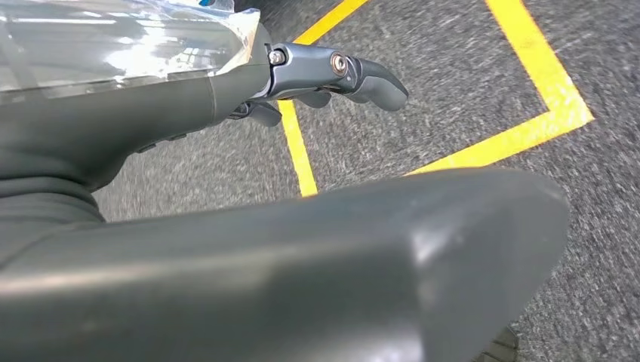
is pixel <611, 128> closer than 200 mm to the camera
(A) No (B) Yes
A
Check whether the distance from the camera to pixel <341, 31> exceeds 200 mm.
(A) No (B) Yes
B
Estimate the camera's range to pixel <618, 65>.
(A) 209 mm (B) 71 mm (C) 121 mm (D) 360 mm
D
So which is further, pixel <448, 99> or pixel <314, 35>?
(A) pixel <314, 35> (B) pixel <448, 99>
A
What is the depth value of pixel <411, 113>?
(A) 468 mm (B) 815 mm
A
What's the depth of pixel <534, 25> in this frame?
(A) 408 mm (B) 861 mm
A
